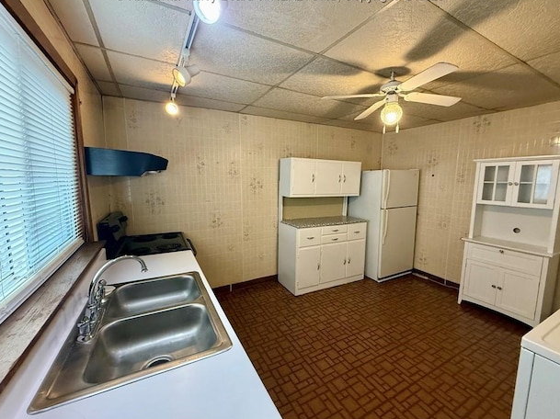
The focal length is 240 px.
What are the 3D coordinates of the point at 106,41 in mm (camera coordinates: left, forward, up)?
(1033, 1398, 998)

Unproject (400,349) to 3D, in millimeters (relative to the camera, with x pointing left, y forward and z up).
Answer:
(-1045, 2067, -1215)

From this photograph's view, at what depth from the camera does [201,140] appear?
9.10ft

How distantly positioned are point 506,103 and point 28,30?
144 inches

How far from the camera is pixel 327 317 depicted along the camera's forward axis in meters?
2.54

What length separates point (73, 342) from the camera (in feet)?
3.09

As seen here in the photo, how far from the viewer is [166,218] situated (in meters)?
2.69

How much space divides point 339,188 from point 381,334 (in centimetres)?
182

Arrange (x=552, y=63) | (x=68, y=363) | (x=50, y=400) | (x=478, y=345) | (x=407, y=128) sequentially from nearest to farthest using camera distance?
(x=50, y=400), (x=68, y=363), (x=552, y=63), (x=478, y=345), (x=407, y=128)

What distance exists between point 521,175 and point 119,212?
4113mm

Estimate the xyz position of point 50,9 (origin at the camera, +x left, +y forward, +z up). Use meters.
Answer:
(1.10, 1.13, 0.96)

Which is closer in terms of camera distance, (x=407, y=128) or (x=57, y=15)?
(x=57, y=15)

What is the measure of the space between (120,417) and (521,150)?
12.8 feet

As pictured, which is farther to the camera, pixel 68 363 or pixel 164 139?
pixel 164 139

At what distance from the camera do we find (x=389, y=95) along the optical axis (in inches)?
68.8

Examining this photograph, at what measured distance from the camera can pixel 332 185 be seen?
3.26m

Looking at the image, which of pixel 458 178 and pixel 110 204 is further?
pixel 458 178

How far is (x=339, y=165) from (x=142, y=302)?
2729 millimetres

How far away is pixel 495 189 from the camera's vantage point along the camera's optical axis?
262cm

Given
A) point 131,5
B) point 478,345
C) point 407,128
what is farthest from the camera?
point 407,128

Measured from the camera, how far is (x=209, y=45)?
4.70 ft

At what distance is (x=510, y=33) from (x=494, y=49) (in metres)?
0.16

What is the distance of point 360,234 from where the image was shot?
335cm
